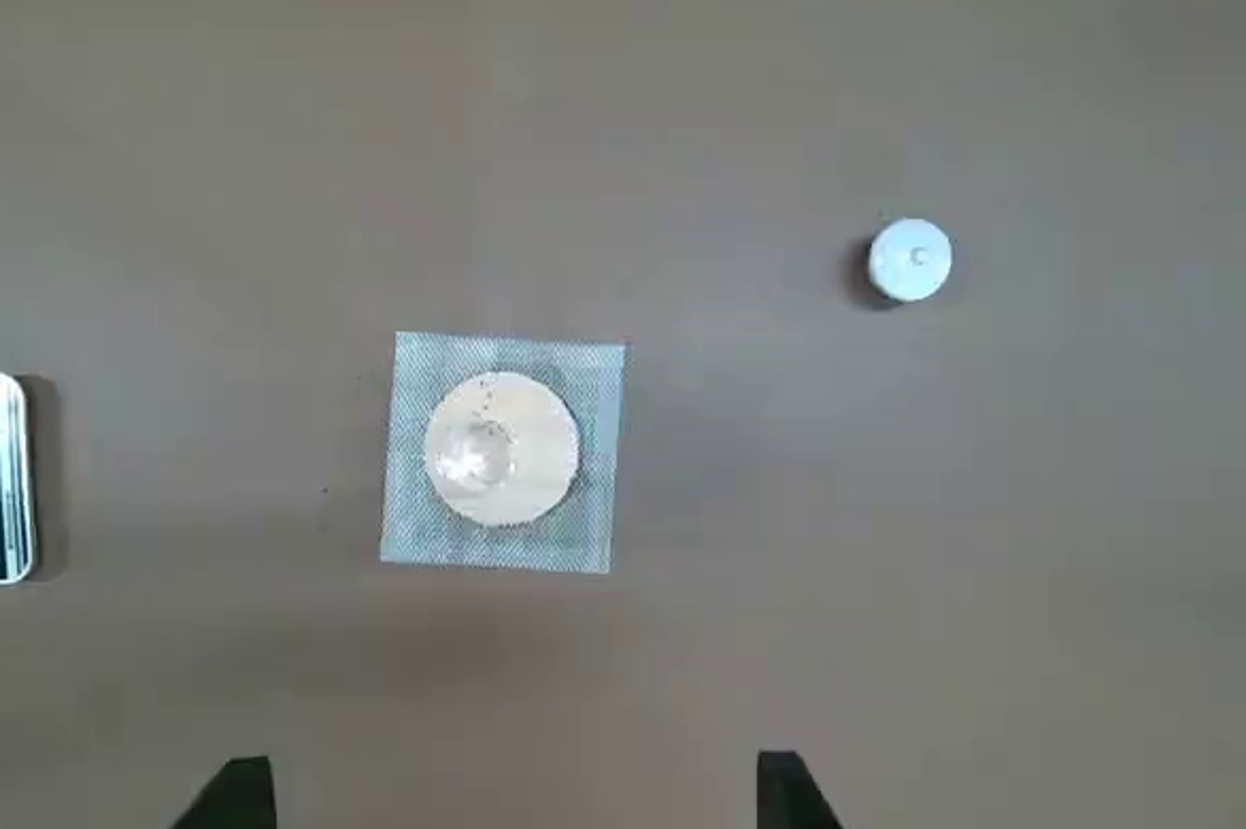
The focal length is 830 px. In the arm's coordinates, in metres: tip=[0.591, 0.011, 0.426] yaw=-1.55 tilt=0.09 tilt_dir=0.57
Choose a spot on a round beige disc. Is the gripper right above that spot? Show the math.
Round beige disc: at (502, 441)
Spot straight below the gripper: (580, 547)
Offset right in the image ≈ -0.040 m
Offset up in the image ≈ 0.059 m
Image right, in the arm's axes = (cos(yaw), sin(yaw)) = (cos(-1.55), sin(-1.55)) = (0.021, -1.000)
Image up, in the arm's axes = (-sin(yaw), cos(yaw)) = (1.000, 0.021)
Move = offset right * image right + offset up * image up = -0.040 * (0.021, -1.000) + 0.059 * (1.000, 0.021) = (0.058, 0.041) m
Target = tip + move = (0.591, 0.011) + (0.058, 0.041) = (0.649, 0.052) m
Length of the move = sqrt(0.058^2 + 0.041^2) = 0.071 m
Lined up (within 0.02 m)? 0.071 >= 0.02, so no
